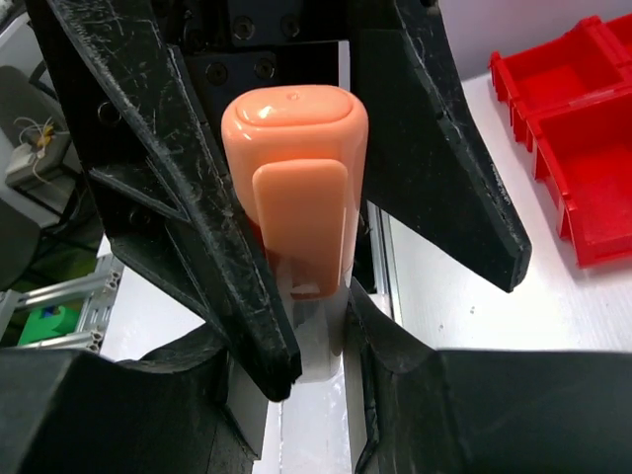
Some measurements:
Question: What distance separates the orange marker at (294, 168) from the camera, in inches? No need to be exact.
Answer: 3

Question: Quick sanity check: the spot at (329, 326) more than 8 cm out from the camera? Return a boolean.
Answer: True

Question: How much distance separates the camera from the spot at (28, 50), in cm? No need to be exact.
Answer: 201

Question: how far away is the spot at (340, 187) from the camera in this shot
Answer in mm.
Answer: 70

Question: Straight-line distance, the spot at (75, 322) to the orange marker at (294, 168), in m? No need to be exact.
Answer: 0.82

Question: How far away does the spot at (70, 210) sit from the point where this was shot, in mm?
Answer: 2585

